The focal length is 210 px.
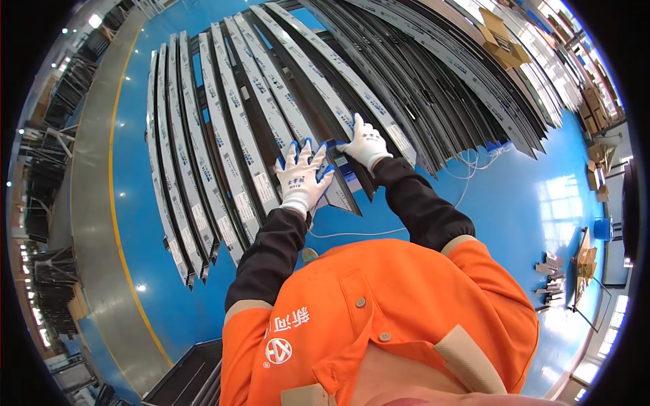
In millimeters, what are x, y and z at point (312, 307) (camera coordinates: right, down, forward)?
(-10, 101, 202)

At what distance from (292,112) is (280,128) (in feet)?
0.177

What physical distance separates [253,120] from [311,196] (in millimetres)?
329

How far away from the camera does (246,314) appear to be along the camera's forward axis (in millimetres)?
226

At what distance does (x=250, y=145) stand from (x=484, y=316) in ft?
1.855

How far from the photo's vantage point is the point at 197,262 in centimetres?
47.5

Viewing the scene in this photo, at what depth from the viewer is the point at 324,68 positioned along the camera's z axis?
1.807 feet

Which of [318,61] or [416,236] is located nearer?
[416,236]

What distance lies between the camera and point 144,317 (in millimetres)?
1388

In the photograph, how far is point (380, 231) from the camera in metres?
1.498

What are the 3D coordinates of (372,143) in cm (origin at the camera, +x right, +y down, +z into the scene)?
(11.3, -15.4, 43.9)

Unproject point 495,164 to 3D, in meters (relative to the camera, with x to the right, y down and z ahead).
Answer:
(1.559, -0.428, 1.341)

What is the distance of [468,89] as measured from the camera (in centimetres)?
46.6

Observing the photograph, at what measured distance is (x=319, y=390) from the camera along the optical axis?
11.2 cm

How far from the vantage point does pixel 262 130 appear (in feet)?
1.796

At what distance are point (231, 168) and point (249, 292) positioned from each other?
344mm

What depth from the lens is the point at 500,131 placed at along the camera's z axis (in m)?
0.473

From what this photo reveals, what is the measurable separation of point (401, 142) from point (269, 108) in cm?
36.0

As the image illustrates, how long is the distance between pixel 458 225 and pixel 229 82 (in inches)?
27.83
